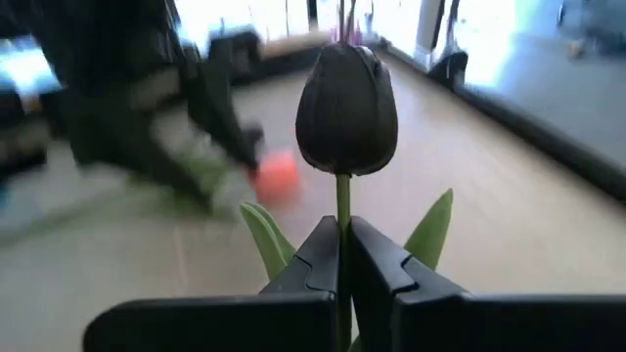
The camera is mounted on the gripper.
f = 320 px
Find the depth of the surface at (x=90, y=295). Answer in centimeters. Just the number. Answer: 24
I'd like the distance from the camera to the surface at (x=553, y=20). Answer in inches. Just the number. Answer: 109
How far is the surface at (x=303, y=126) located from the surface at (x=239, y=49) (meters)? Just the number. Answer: 0.17
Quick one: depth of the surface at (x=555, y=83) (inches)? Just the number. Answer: 80
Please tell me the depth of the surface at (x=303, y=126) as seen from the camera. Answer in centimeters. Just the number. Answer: 9
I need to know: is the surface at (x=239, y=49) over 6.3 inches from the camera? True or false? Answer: true
